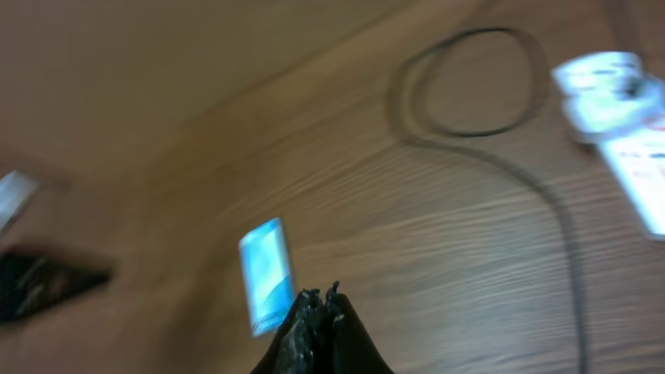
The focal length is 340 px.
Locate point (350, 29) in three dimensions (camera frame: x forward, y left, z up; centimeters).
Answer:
(60.9, -3.2, 28.4)

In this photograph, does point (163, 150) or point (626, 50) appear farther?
point (163, 150)

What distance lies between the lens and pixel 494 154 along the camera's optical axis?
41.6 centimetres

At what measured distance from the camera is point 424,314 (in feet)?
1.275

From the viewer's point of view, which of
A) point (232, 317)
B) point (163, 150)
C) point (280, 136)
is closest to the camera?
point (232, 317)

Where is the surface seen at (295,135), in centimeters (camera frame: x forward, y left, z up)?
(60.2, 6.5, 9.2)

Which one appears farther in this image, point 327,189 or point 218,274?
point 218,274

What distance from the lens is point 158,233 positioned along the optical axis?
2.292 feet

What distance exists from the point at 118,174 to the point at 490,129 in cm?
88.5

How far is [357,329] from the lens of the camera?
0.069 m

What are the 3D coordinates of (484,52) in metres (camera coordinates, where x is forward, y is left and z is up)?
(0.475, -0.215, 0.189)

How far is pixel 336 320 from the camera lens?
7.5 cm

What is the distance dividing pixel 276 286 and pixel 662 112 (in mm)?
488

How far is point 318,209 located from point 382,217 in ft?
0.346

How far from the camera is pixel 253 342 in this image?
0.489 m

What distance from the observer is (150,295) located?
0.637 meters

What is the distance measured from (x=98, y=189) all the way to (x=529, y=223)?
1005 mm

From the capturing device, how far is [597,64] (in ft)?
1.217

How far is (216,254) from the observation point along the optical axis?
59.1 cm

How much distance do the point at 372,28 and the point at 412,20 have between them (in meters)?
0.075

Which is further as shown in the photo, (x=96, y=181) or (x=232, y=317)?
(x=96, y=181)

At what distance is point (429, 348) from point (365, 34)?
1.681 ft

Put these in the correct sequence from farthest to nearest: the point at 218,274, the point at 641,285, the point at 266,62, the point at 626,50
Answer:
the point at 266,62 → the point at 218,274 → the point at 626,50 → the point at 641,285
